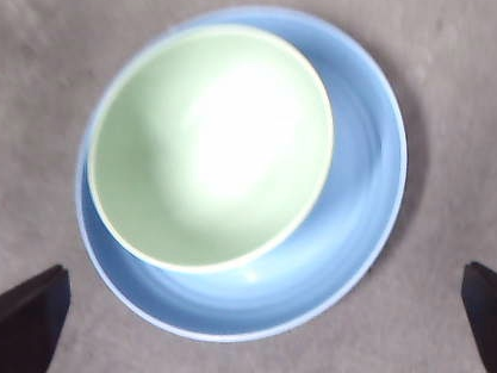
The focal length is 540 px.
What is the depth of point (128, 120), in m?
0.325
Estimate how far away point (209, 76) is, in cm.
33.7
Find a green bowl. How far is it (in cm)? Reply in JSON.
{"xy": [212, 144], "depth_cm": 34.8}
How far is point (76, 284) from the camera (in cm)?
34.2
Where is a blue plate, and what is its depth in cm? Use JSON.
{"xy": [265, 297], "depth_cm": 30.1}
